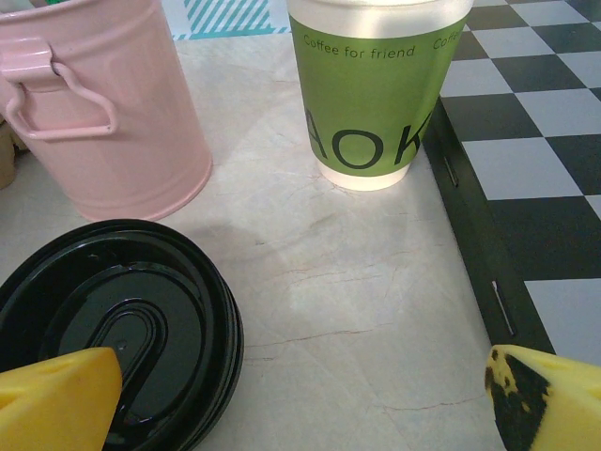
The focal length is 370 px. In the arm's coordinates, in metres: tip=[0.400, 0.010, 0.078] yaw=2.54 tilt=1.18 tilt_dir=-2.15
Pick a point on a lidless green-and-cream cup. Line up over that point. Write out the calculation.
Lidless green-and-cream cup: at (374, 58)
Spot straight below the gripper: (310, 430)
Offset right in the image ≈ 0.032 m
Offset up in the image ≈ 0.116 m
Image right, in the arm's axes = (cos(yaw), sin(yaw)) = (cos(2.54), sin(2.54)) = (-0.824, 0.566)
Image up, in the arm's axes = (-sin(yaw), cos(yaw)) = (-0.566, -0.824)
Move = offset right × image right + offset up × image up = 0.032 × (-0.824, 0.566) + 0.116 × (-0.566, -0.824) = (-0.092, -0.077) m
New position = tip + move = (0.400, 0.010) + (-0.092, -0.077) = (0.308, -0.067) m
Distance to move = √((-0.092)² + (-0.077)²) = 0.120 m
Lined up already (within 0.02 m)? 0.120 ≥ 0.02, so no
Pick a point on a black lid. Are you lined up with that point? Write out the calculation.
Black lid: at (126, 286)
Spot straight below the gripper: (310, 430)
Offset right in the image ≈ -0.074 m
Offset up in the image ≈ 0.048 m
Image right, in the arm's axes = (cos(yaw), sin(yaw)) = (cos(2.54), sin(2.54)) = (-0.824, 0.566)
Image up, in the arm's axes = (-sin(yaw), cos(yaw)) = (-0.566, -0.824)
Move = offset right × image right + offset up × image up = -0.074 × (-0.824, 0.566) + 0.048 × (-0.566, -0.824) = (0.034, -0.081) m
New position = tip + move = (0.400, 0.010) + (0.034, -0.081) = (0.434, -0.071) m
Distance to move = √(0.034² + (-0.081)²) = 0.088 m
Lined up (within 0.02 m)? 0.088 ≥ 0.02, so no
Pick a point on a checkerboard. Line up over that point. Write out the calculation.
Checkerboard: at (520, 96)
Spot straight below the gripper: (310, 430)
Offset right in the image ≈ 0.122 m
Offset up in the image ≈ 0.153 m
Image right, in the arm's axes = (cos(yaw), sin(yaw)) = (cos(2.54), sin(2.54)) = (-0.824, 0.566)
Image up, in the arm's axes = (-sin(yaw), cos(yaw)) = (-0.566, -0.824)
Move = offset right × image right + offset up × image up = 0.122 × (-0.824, 0.566) + 0.153 × (-0.566, -0.824) = (-0.187, -0.057) m
New position = tip + move = (0.400, 0.010) + (-0.187, -0.057) = (0.213, -0.047) m
Distance to move = √((-0.187)² + (-0.057)²) = 0.195 m
Lined up already (within 0.02 m)? 0.195 ≥ 0.02, so no
